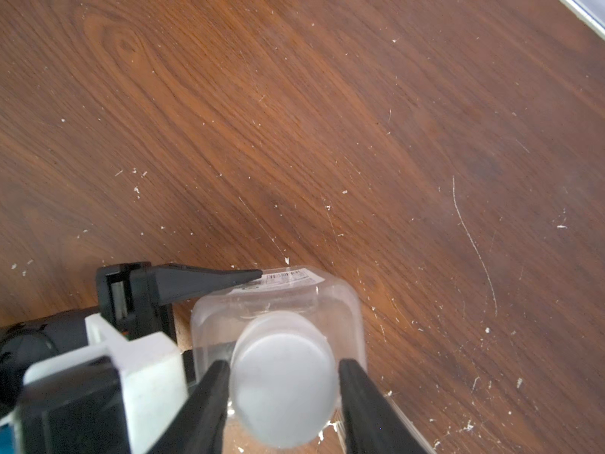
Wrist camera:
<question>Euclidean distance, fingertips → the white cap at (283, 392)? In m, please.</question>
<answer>0.008 m.</answer>
